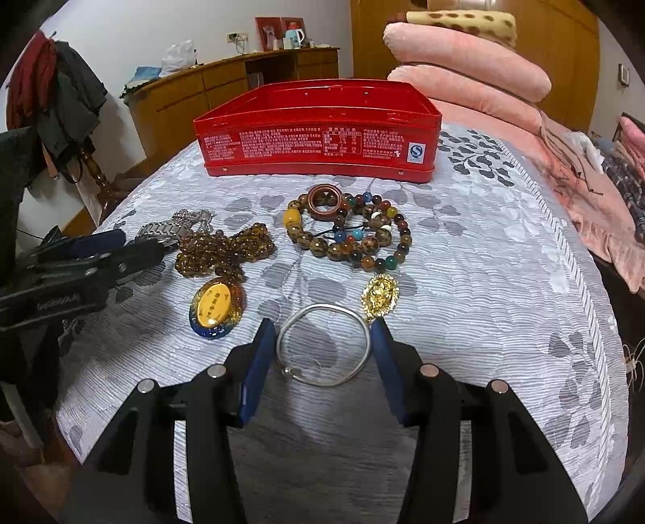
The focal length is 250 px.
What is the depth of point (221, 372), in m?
0.069
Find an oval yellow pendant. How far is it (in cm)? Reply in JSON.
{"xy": [216, 308], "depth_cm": 12.8}
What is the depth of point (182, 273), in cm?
15.2
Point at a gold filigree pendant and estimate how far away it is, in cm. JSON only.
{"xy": [380, 296], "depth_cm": 13.3}
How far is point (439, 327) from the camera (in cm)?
12.0
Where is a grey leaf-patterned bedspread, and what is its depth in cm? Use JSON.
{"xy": [484, 282], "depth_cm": 13.6}
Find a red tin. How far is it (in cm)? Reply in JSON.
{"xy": [319, 137], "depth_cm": 19.7}
